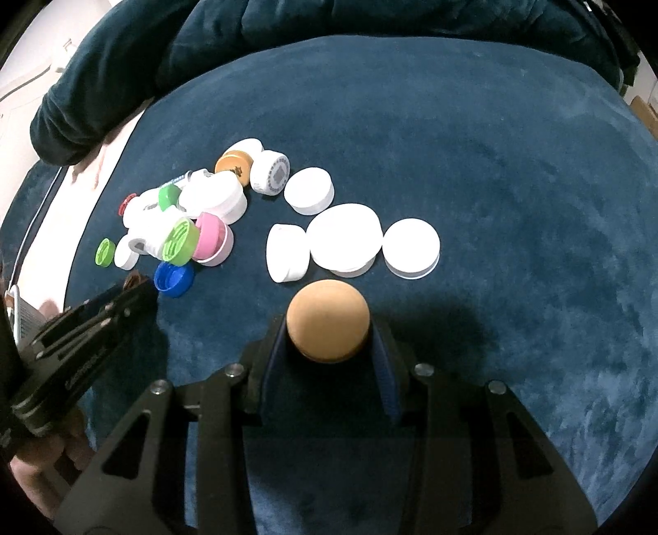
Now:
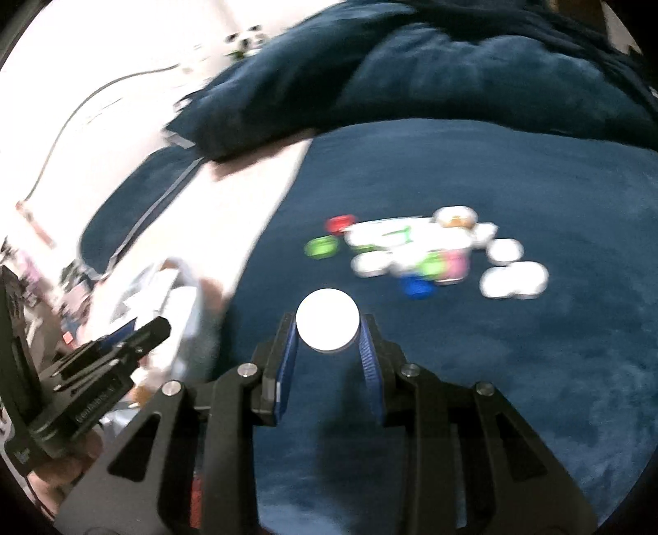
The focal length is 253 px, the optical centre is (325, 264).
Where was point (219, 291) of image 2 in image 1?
[59, 312]
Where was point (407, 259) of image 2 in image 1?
[157, 240]
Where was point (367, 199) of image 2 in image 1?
[165, 164]
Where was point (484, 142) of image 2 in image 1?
[329, 53]
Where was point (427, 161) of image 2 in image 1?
[244, 93]
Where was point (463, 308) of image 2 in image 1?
[235, 303]
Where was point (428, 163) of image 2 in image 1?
[244, 95]
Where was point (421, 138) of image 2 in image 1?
[250, 71]
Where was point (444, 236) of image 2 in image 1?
[206, 189]
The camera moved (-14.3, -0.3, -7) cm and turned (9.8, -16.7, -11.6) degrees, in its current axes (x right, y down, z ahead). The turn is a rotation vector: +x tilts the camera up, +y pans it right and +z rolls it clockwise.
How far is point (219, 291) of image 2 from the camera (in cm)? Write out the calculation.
Match in image 1: (59, 312)
Lens distortion: too large to triangulate
Estimated depth ≈ 33.8 cm
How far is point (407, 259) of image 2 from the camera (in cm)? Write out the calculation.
Match in image 1: (157, 240)
Lens distortion: too large to triangulate
Estimated depth ≈ 23.5 cm
